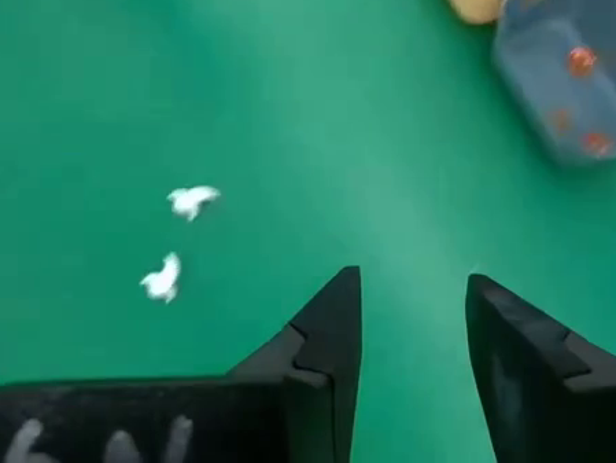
<question>If the end effector wanted to touch the blue tray located at [590, 73], how should it shift along each of its own axes?</question>
<answer>Right 7.1 in, up 1.5 in, forward 12.5 in</answer>
<question>Relative to the hand, does the small white trinket located at [187, 199] fall on the left or right?</question>
<answer>Left</answer>
<question>How far must the end effector move forward until its tips are level with the small white trinket located at [187, 199]?</question>
<answer>Roughly 10.0 in</answer>
